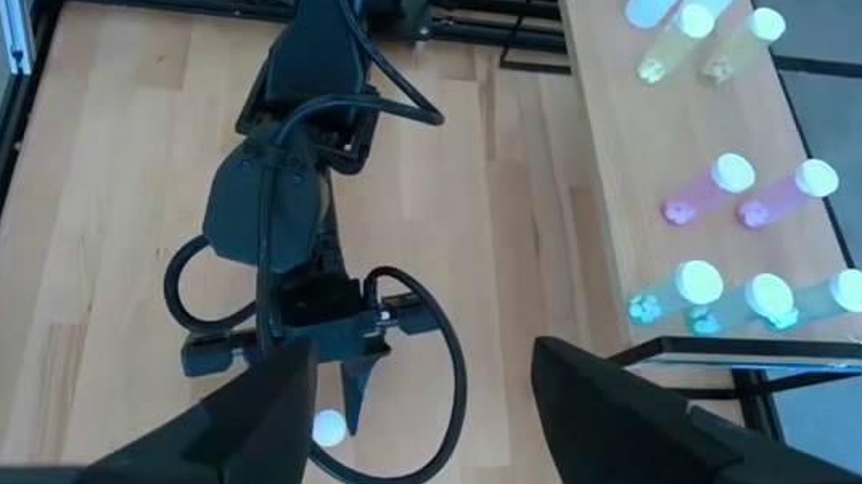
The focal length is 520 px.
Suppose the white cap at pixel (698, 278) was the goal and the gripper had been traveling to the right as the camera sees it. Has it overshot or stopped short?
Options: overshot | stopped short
stopped short

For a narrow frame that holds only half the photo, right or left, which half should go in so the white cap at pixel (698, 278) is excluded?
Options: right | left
left

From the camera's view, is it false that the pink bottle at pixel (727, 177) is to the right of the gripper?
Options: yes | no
no

